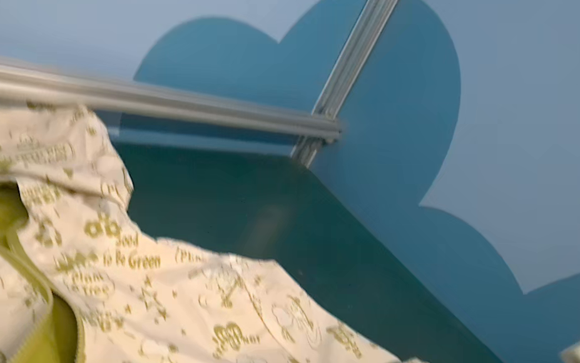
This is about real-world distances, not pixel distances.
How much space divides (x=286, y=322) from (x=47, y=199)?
26.6 centimetres

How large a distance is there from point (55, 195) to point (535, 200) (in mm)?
661

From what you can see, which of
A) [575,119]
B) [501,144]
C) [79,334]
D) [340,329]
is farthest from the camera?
[501,144]

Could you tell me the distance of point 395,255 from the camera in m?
0.755

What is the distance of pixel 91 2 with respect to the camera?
1.717 ft

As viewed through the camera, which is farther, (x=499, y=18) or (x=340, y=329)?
(x=499, y=18)

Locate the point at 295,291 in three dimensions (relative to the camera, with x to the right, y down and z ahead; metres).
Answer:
(0.004, 0.124, 0.487)

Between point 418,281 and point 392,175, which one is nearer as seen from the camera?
point 418,281

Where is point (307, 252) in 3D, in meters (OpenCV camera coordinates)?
(0.023, 0.102, 0.619)

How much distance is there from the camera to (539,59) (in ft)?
2.322

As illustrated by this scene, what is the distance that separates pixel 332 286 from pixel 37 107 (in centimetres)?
43.3

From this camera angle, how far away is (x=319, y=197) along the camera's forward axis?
80.1 cm

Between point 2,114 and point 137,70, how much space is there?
0.649 feet

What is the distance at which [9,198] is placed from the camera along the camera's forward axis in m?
0.397

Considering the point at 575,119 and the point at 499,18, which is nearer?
the point at 575,119

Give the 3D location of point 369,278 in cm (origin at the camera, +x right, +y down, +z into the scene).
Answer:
(11.8, 14.4, 65.0)

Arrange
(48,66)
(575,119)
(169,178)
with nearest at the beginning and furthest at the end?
(48,66) < (169,178) < (575,119)

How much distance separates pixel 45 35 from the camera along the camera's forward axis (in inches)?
19.92

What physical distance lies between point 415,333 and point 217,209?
0.320 meters

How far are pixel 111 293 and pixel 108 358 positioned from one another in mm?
68

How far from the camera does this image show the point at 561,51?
0.693 meters

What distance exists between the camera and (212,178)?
661 mm

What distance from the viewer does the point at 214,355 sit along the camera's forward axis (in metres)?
0.355
